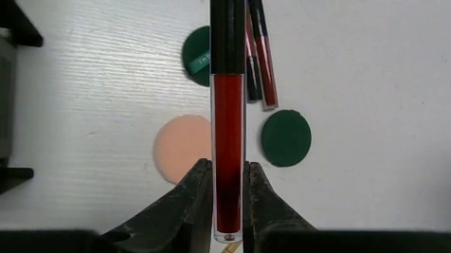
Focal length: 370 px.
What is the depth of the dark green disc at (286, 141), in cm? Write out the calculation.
Real size ≈ 5.1 cm
Endpoints: (286, 110), (286, 166)
Apparent size = 166 - 110 = 56 px
Depth = focal length · real size / apparent size = 370 · 5.1 / 56 = 33.7 cm
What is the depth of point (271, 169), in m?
0.343
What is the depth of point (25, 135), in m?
0.278
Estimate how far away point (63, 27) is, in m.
0.289
